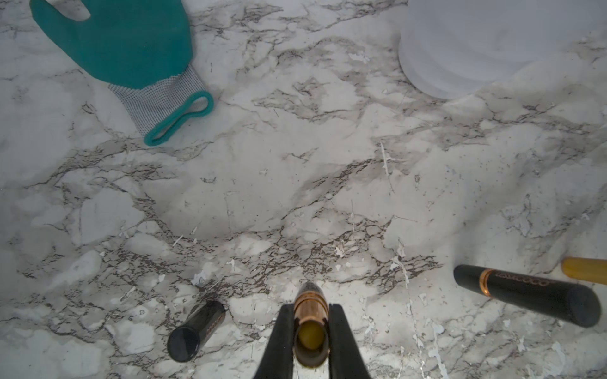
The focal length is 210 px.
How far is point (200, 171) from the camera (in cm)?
18.9
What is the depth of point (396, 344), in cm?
17.7
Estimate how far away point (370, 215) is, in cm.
19.1
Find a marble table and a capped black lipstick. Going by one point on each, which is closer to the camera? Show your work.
Marble table: pixel (296, 165), depth ≈ 19.4 cm
Capped black lipstick: pixel (525, 296), depth ≈ 13.0 cm
Compare the depths: 13.0 < 19.4
Answer: capped black lipstick
